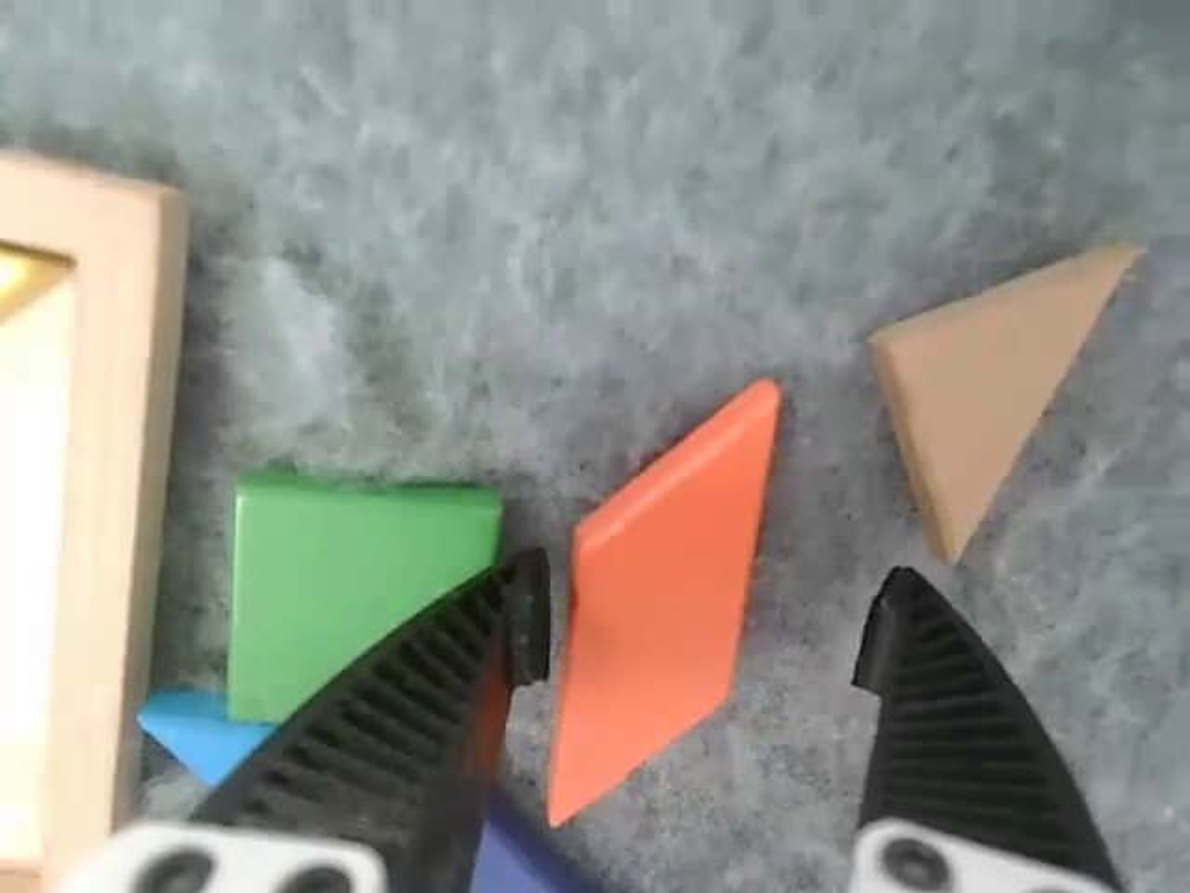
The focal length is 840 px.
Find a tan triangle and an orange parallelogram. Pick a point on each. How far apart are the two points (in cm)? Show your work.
Tan triangle: at (986, 384), depth ≈ 11.1 cm
Orange parallelogram: at (661, 603), depth ≈ 11.4 cm
Offset across the image ≈ 5.1 cm
Depth offset = 11.4 - 11.1 = 0.3 cm
Distance = √(offset across the image² + depth offset²) = √(5.1² + 0.3²) = 5.1 cm
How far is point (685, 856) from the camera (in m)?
0.142
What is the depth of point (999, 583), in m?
0.128
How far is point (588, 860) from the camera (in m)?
0.142
